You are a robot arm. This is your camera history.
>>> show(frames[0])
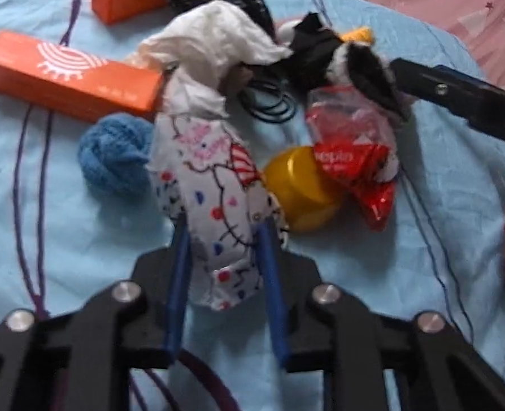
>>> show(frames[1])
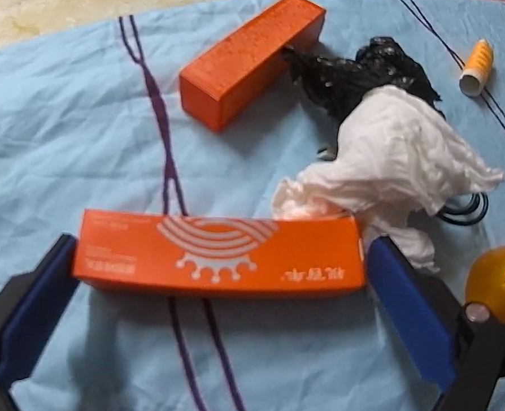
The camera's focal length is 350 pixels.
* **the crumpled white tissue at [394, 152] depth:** 10 cm
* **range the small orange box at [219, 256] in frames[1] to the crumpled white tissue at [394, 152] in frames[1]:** 6 cm
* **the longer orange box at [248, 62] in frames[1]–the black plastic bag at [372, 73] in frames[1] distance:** 5 cm
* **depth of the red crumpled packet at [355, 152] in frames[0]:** 14 cm
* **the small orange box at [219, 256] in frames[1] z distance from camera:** 10 cm
